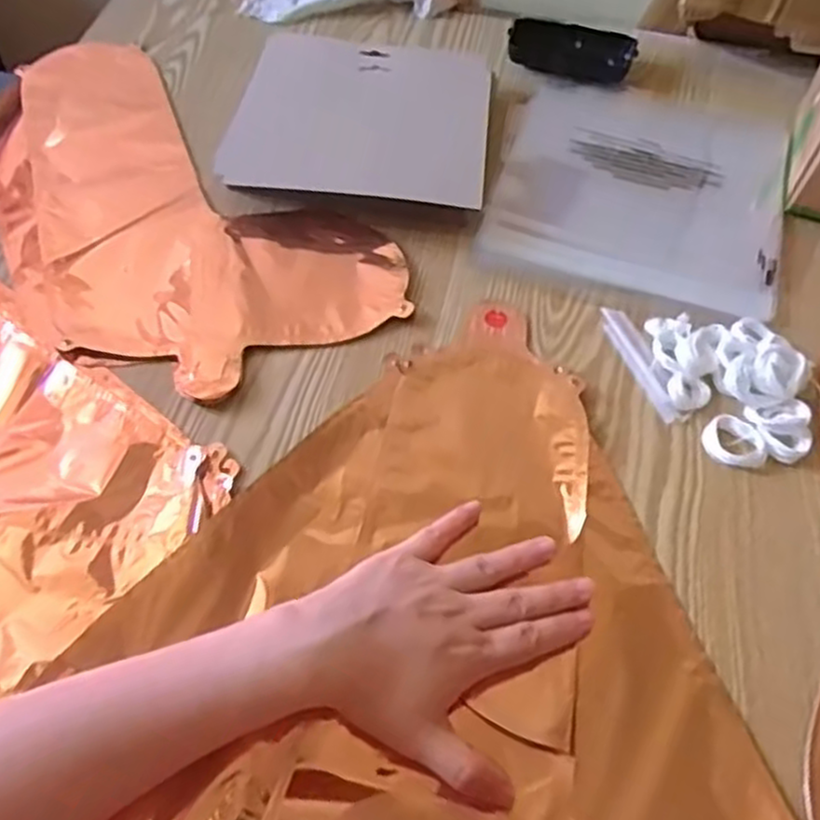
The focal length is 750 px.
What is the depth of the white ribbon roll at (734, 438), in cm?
44.9
